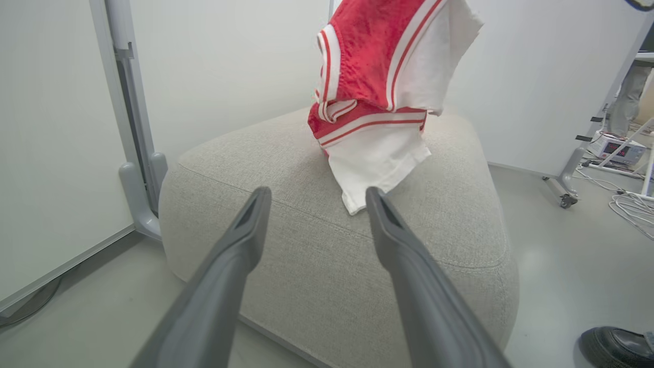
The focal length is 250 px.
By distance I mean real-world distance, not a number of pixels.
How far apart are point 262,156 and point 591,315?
0.884 m

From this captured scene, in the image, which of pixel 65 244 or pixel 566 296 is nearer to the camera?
pixel 65 244

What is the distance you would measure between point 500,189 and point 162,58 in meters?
1.407

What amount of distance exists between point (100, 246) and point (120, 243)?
106mm

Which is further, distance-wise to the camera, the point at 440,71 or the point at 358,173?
the point at 358,173

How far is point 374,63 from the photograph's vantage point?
23.6 cm

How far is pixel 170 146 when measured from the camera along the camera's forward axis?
0.668 meters

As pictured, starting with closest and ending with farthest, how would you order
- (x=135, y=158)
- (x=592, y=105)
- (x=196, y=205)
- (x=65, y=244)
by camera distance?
1. (x=196, y=205)
2. (x=65, y=244)
3. (x=135, y=158)
4. (x=592, y=105)

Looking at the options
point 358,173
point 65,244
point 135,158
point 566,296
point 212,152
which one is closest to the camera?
point 358,173

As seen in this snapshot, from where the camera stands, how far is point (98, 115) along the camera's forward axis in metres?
0.486

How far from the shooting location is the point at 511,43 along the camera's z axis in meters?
1.069

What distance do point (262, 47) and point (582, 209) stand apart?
1.560 metres

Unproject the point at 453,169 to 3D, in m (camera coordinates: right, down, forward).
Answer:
(0.209, -0.014, 0.410)

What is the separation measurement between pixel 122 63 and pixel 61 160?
229 mm

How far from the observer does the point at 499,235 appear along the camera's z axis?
29.7cm

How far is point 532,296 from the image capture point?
630mm

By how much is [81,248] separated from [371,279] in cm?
63.4

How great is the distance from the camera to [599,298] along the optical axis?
0.636 m

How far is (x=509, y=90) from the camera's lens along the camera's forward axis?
1.155 meters

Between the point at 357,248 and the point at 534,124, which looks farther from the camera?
the point at 534,124

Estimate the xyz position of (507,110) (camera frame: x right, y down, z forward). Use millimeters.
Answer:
(881, -335, 1194)

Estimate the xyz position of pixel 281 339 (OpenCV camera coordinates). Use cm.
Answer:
(-7.9, 27.6, 41.8)

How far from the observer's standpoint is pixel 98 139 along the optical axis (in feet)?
1.632
